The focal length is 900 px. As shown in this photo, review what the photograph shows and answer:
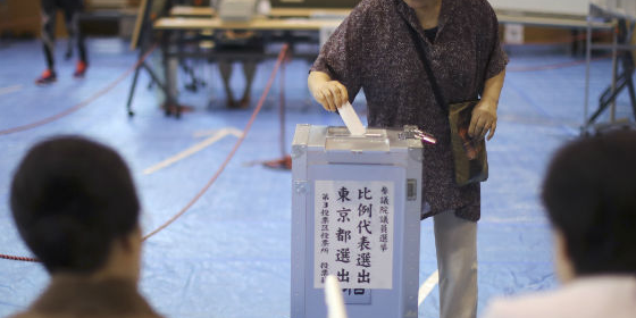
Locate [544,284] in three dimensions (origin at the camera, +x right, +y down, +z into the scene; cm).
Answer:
(102, 56, 404)

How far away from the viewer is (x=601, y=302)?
1.17m

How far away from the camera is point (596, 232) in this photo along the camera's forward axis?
124cm

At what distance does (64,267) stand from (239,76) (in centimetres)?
913

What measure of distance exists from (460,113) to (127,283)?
62.8 inches

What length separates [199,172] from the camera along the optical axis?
5996 mm

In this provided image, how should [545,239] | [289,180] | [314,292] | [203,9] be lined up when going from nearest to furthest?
[314,292] < [545,239] < [289,180] < [203,9]

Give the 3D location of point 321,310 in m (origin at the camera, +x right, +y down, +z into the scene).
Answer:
(0.01, 0.44, 2.65)

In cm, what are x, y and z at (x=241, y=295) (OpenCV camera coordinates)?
(-33, 60, 393)

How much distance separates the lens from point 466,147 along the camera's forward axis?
2742mm

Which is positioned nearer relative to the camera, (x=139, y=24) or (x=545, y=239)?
(x=545, y=239)

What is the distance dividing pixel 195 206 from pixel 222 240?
648 mm

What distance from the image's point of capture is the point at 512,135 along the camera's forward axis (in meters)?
7.07

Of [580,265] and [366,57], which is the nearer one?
[580,265]

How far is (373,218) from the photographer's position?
256 cm

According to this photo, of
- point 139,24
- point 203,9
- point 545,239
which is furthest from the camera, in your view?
point 203,9

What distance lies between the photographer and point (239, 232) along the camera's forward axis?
478 centimetres

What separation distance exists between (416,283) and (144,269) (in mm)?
1969

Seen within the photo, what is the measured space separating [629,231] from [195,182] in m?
4.67

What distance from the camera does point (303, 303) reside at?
2.64 meters

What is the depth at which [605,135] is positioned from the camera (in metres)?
1.31

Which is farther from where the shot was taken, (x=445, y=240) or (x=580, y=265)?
(x=445, y=240)

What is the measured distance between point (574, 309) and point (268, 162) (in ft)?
16.6
